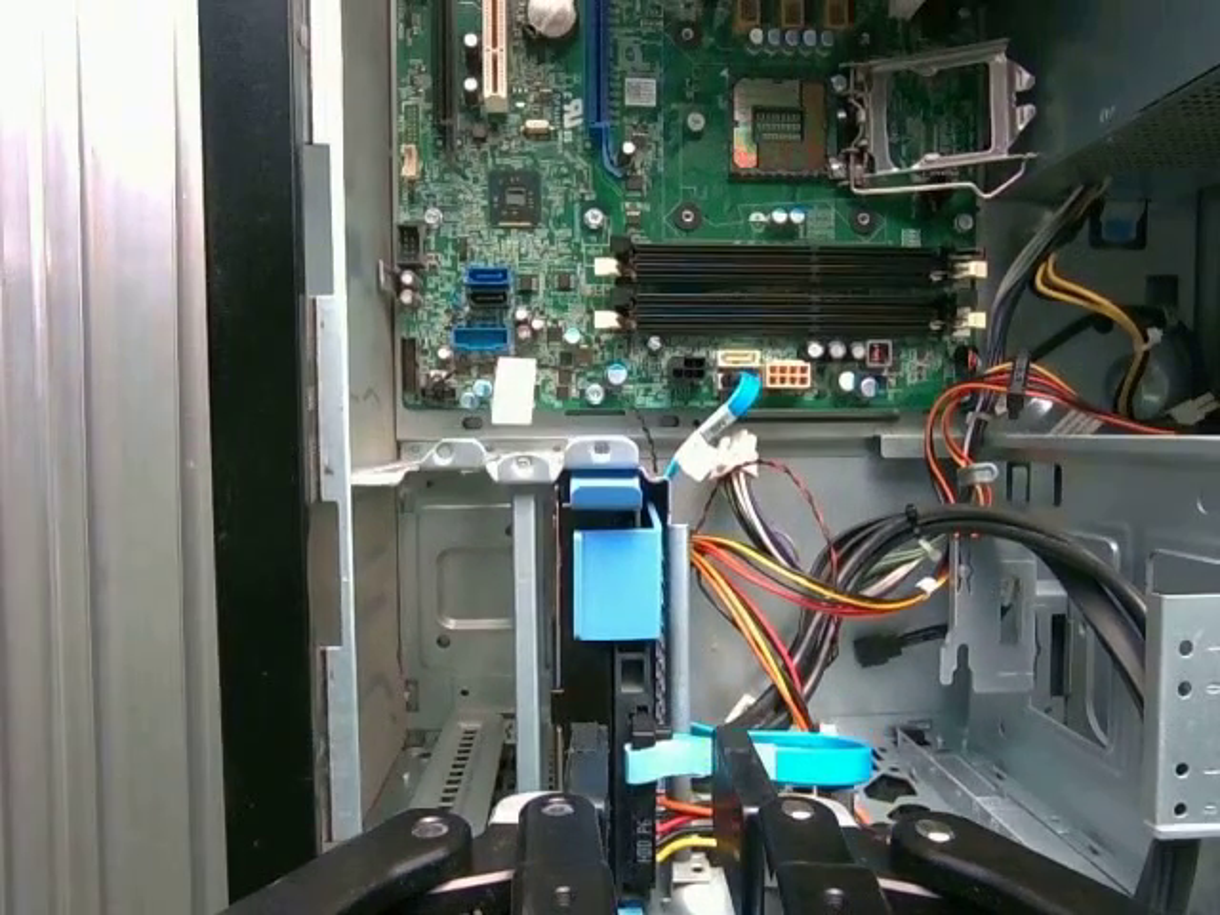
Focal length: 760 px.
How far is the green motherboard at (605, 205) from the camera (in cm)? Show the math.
Actual size ≈ 24.2 cm
Opposite edges: (399, 205), (975, 205)
Size in pixels = 975 − 399 = 576 px
Distance from the camera = focal length × actual size ÷ size in pixels = 760 × 24.2 ÷ 576 = 31.9 cm
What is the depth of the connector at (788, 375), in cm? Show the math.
Actual size ≈ 2.0 cm
Opposite edges: (763, 375), (811, 375)
Size in pixels = 811 − 763 = 48 px
Distance from the camera = focal length × actual size ÷ size in pixels = 760 × 2.0 ÷ 48 = 31.7 cm
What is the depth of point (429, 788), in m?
0.262
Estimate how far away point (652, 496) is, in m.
0.186
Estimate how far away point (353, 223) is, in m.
0.261
